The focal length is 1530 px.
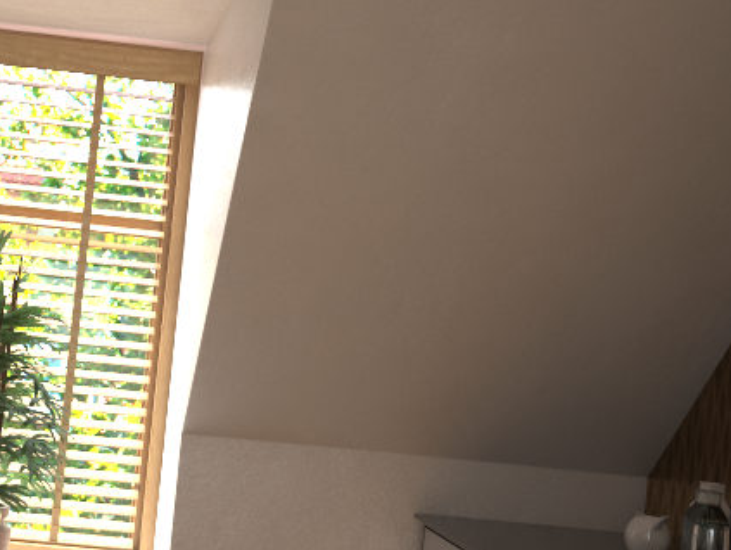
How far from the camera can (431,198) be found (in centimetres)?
338

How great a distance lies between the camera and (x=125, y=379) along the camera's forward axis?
178 inches

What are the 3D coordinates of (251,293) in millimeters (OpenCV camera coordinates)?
(-268, 43, 3590)

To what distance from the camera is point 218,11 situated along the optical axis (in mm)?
4008

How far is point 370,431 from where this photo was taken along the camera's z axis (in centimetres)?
403

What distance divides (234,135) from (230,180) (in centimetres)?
11

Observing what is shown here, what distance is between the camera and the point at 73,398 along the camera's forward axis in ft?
15.1

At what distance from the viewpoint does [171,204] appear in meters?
4.65

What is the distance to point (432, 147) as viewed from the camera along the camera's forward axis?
3261mm

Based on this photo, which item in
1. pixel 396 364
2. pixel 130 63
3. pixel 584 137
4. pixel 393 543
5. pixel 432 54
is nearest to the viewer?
pixel 432 54

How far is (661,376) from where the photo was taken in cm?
390

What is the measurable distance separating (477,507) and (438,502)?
108 mm

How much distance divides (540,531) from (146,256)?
1.47 m

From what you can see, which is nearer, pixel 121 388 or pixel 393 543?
pixel 393 543

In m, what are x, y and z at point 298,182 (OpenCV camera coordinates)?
(-0.15, -0.20, 3.32)

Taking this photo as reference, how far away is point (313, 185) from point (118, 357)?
153cm

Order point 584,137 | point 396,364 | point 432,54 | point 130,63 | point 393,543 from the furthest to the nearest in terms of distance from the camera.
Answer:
point 130,63 → point 393,543 → point 396,364 → point 584,137 → point 432,54

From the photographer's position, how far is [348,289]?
3.60 m

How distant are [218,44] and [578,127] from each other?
4.05 ft

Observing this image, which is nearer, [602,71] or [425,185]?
[602,71]

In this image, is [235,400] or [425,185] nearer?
[425,185]

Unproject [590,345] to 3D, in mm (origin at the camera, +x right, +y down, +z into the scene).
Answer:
(535, 168, 3795)

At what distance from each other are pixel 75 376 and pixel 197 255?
68 cm
